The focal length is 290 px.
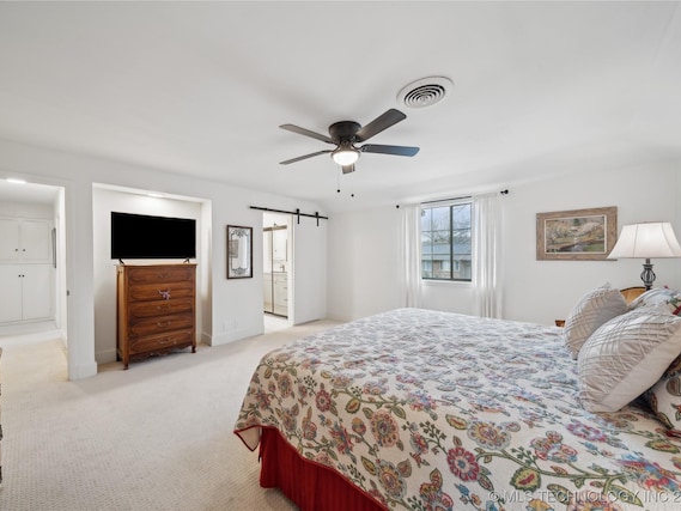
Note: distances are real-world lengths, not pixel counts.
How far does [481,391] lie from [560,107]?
2.18 m

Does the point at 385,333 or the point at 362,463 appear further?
the point at 385,333

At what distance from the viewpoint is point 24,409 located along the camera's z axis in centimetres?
228

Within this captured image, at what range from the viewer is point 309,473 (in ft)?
4.72

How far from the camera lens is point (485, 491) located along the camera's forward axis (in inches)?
34.8

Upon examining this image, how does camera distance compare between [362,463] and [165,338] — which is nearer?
[362,463]

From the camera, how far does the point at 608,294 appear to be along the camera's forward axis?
1731 millimetres

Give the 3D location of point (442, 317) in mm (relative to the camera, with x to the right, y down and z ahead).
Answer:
(923, 573, 2709)

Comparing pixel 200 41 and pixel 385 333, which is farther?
pixel 385 333

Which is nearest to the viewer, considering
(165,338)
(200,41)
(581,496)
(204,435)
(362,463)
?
(581,496)

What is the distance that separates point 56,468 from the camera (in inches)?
65.9

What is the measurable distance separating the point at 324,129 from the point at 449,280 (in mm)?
3150

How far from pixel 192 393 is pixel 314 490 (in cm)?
183

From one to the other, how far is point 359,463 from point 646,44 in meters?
2.48

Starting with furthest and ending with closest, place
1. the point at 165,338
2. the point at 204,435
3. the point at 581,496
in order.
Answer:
the point at 165,338 > the point at 204,435 > the point at 581,496

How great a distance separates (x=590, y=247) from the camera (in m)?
3.50

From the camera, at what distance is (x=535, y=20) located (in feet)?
4.63

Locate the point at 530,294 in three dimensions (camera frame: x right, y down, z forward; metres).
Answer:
(2.44, 0.51, 3.87)

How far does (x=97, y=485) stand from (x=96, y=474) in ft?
0.34

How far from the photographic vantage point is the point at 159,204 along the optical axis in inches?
155

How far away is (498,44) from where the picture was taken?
1.55 meters

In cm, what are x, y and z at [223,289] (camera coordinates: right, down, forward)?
(-177, 50, 421)

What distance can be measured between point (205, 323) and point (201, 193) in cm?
197
